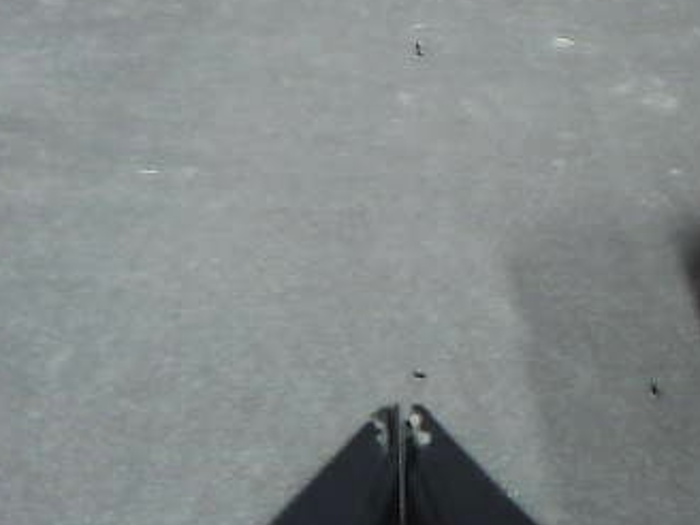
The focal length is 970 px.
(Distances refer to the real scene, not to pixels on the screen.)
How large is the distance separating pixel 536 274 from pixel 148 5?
1.036ft

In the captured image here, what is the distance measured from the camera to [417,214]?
1.239 ft

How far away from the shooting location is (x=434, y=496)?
0.336 ft

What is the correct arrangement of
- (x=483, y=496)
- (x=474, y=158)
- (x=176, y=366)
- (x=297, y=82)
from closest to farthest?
(x=483, y=496) → (x=176, y=366) → (x=474, y=158) → (x=297, y=82)

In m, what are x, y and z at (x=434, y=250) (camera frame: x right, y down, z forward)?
(0.031, -0.004, 0.358)

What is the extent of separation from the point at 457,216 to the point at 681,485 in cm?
14.5

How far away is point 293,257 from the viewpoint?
0.357m

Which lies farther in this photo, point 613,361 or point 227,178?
point 227,178

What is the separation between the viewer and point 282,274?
1.143 ft

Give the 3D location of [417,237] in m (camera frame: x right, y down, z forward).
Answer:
(0.025, -0.009, 0.364)

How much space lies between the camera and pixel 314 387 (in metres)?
0.301

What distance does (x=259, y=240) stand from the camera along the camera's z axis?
36.6 centimetres

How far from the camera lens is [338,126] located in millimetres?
435

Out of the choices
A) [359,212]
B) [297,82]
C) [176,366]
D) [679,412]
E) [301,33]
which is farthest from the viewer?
[301,33]

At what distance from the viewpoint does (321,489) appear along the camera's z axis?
0.341 feet

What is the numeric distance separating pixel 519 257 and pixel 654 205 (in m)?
0.066

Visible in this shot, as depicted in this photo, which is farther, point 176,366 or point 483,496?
point 176,366

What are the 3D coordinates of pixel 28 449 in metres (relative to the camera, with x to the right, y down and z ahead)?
(-0.092, 0.053, 0.285)

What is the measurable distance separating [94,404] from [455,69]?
0.873ft

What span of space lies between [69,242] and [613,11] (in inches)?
13.19

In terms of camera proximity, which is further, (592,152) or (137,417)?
(592,152)

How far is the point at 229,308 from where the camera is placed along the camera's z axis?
1.094 ft

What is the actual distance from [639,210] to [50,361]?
0.224 meters
